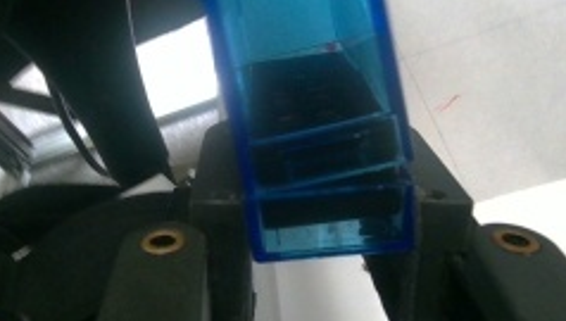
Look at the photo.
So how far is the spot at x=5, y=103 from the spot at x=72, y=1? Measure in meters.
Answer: 1.087 m
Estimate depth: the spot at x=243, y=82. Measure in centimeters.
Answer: 8.0 cm
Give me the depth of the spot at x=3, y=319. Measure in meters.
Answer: 0.061 m
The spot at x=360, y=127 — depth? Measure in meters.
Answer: 0.080 m
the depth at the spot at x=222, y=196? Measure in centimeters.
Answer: 8.1 cm
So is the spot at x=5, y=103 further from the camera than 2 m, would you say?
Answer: No
